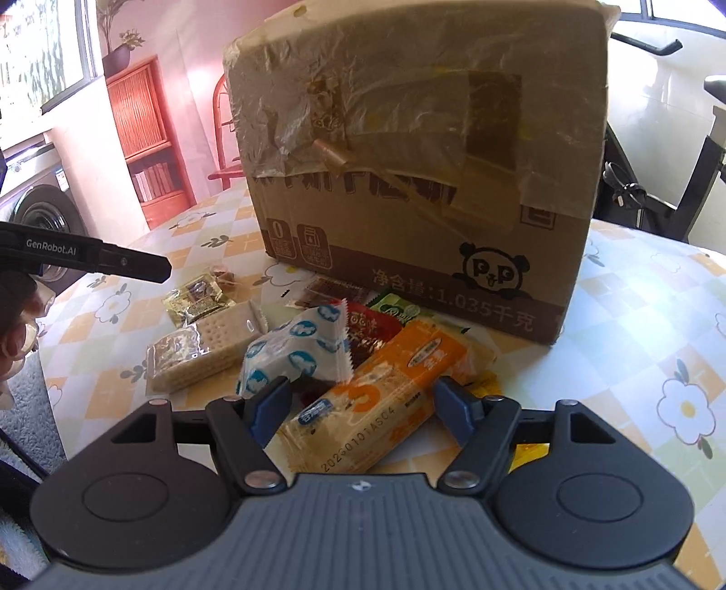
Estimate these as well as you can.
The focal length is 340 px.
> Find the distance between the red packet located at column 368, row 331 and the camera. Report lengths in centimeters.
~20.9 centimeters.
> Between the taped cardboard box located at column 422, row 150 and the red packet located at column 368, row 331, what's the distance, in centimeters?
~11.5 centimeters.
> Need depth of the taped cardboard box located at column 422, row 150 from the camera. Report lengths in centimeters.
~18.2 centimeters.
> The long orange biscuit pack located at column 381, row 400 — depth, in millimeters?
~160 millimeters.
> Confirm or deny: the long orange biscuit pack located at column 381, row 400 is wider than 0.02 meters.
Yes.
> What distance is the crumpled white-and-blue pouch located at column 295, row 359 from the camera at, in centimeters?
~17.6 centimeters.
